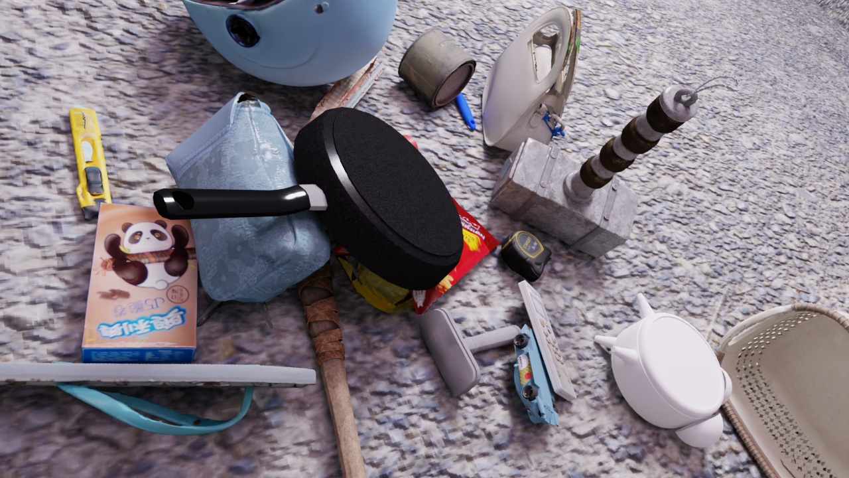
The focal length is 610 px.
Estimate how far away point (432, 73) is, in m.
0.84
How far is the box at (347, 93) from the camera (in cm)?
80.5
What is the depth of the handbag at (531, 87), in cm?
87.2
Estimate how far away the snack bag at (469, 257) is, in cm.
70.7
